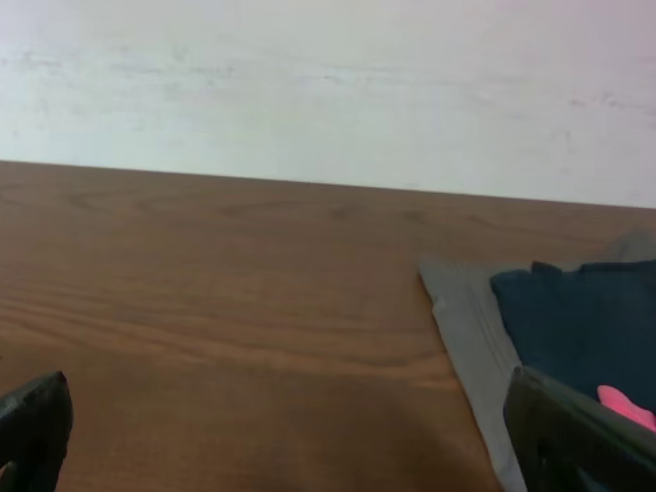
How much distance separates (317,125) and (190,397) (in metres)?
0.407

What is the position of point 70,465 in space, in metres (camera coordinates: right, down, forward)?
(-0.149, 0.127, 0.242)

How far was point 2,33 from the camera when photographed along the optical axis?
1.771 feet

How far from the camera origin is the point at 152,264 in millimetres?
418

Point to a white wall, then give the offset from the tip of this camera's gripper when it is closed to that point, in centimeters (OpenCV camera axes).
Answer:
(289, 82), offset (-4.1, -24.4, 47.1)

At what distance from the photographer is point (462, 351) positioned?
0.357 meters

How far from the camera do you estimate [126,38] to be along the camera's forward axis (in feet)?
1.775

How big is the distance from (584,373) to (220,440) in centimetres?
26.7

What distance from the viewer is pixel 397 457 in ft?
0.894

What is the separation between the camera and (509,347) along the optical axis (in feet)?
1.203

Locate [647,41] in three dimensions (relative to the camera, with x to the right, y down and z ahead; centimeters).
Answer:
(35.7, -23.1, 53.3)

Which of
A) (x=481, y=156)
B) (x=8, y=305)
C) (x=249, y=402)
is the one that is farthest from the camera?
(x=481, y=156)

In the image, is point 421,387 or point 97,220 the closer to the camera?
point 421,387

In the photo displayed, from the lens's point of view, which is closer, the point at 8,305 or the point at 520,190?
the point at 8,305

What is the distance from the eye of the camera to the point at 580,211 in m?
0.603

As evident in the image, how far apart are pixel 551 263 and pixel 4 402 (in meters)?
0.501

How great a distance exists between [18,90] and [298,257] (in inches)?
18.99

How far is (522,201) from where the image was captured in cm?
61.5
